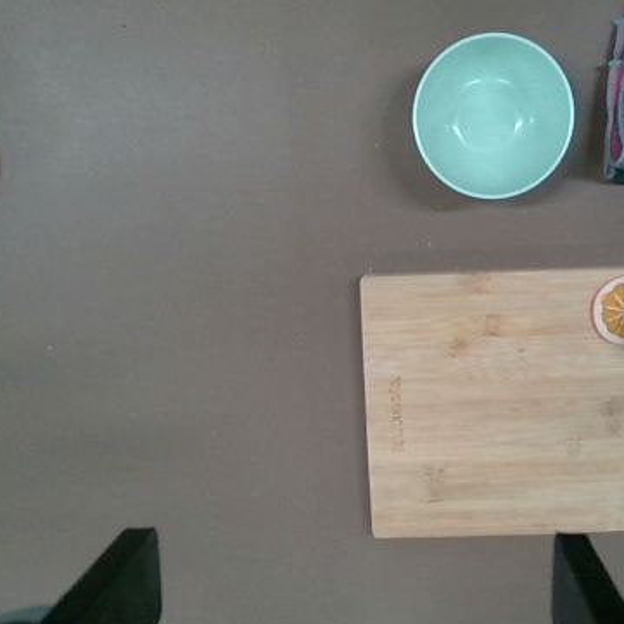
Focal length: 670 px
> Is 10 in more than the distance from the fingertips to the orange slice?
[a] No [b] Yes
a
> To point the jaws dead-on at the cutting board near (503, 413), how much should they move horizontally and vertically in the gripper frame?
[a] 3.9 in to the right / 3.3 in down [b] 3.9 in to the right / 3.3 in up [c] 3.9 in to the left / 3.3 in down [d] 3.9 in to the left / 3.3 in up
a
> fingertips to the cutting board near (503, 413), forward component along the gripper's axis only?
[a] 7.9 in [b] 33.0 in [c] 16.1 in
c
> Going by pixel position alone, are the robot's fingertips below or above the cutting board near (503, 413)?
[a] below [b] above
a
